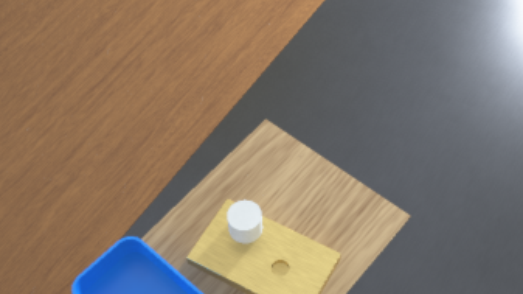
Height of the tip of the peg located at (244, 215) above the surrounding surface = 3.7 cm
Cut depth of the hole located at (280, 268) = 0.9 cm
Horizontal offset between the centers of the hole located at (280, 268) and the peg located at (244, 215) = 7.9 cm
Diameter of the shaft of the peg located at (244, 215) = 4.7 cm
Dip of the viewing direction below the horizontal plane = 55 deg
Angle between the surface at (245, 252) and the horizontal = 0 deg
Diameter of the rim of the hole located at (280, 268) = 2.5 cm
